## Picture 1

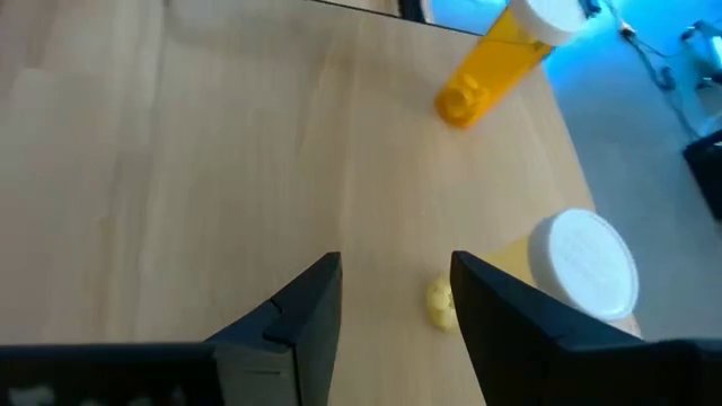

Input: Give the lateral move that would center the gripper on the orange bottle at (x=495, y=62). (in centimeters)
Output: 3.9 cm to the right
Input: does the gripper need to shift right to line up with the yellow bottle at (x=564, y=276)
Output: yes
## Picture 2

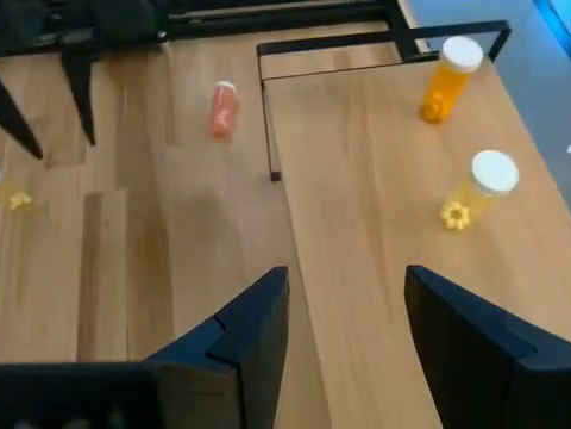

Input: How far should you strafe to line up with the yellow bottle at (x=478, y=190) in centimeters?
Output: 7.8 cm to the right
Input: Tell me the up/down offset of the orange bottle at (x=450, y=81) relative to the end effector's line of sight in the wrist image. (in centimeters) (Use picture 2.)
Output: 4.9 cm up
